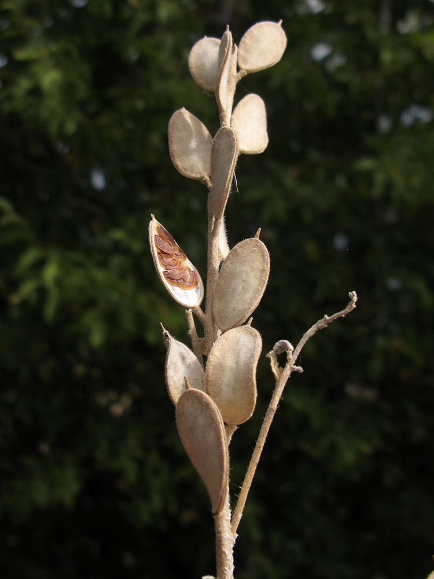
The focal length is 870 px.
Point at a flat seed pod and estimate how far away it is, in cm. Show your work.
Location: (204, 442)
Opposite edges: (190, 388), (220, 509)
Apparent size = sqrt((220 - 190)^2 + (509 - 388)^2) = 125 px
True size ≈ 2.5 cm
Depth = focal length * true size / apparent size = 870 * 2.5 / 125 = 17.4 cm
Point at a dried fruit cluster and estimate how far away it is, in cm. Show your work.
Location: (239, 265)
Opposite edges: (215, 512), (229, 32)
Apparent size = sqrt((229 - 215)^2 + (512 - 32)^2) = 480 px
True size ≈ 10.7 cm
Depth = focal length * true size / apparent size = 870 * 10.7 / 480 = 19.4 cm
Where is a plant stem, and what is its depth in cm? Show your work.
Location: (275, 405)
Opposite edges: (233, 533), (351, 292)
Apparent size = sqrt((351 - 233)^2 + (533 - 292)^2) = 268 px
True size ≈ 5.8 cm
Depth = focal length * true size / apparent size = 870 * 5.8 / 268 = 18.8 cm
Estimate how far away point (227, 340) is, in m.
0.18
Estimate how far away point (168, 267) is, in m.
0.20
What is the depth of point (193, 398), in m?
0.17
